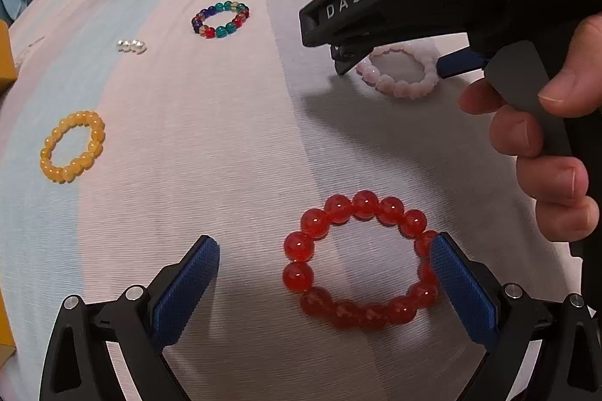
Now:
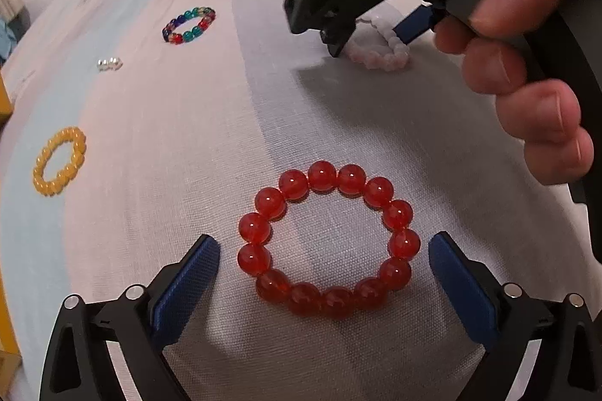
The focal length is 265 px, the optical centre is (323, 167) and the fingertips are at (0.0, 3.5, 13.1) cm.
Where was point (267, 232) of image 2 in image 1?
[311, 251]
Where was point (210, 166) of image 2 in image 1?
[253, 176]
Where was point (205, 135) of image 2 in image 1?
[247, 144]
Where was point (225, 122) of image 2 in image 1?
[268, 134]
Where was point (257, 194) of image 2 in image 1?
[303, 213]
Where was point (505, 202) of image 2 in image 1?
[511, 239]
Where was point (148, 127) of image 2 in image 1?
[181, 126]
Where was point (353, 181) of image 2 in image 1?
[394, 212]
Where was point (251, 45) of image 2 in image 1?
[291, 52]
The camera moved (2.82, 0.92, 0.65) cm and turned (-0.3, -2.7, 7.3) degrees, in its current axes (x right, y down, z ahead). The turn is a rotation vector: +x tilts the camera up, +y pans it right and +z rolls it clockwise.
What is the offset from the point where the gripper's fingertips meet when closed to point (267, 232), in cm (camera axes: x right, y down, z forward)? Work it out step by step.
Same point in image 1: (311, 251)
Lens distortion: small
Corrected for the turn = (311, 251) rotated by (0.3, 2.7, -7.3) degrees = (334, 250)
Parallax in x = 334 - 267 = 67 px
Pixels from centre = 334 - 323 = 11 px
Depth = (focal length * move right - pixels from centre * move ahead) / parallax = (265 * 2.82 - 11 * 0.65) / 67 = (747.3 - 7.15) / 67 = 740.15 / 67 = 11.0 cm
Right of the camera = (x - centre x) * depth / focal length = (267 - 323) * 11.0 / 265 = -2.3 cm
Down from the camera = (y - centre y) * depth / focal length = (232 - 167) * 11.0 / 265 = 2.7 cm
Offset = (right, down, depth) - fingertips = (-2.3, 2.7, 11.0) - (0.0, 3.5, 13.1) = (-2.3, -0.8, -2.1) cm
Between the fingers? maybe
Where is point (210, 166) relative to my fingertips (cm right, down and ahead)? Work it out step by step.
Same point in image 1: (253, 176)
Lens distortion: too large to triangulate
Depth by eye: about 12.3 cm
Right of the camera: about -5.6 cm
Down from the camera: about -0.1 cm
Offset = (right, down, depth) - fingertips = (-5.6, -0.1, 12.3) - (0.0, 3.5, 13.1) = (-5.6, -3.6, -0.8) cm
Between the fingers? no
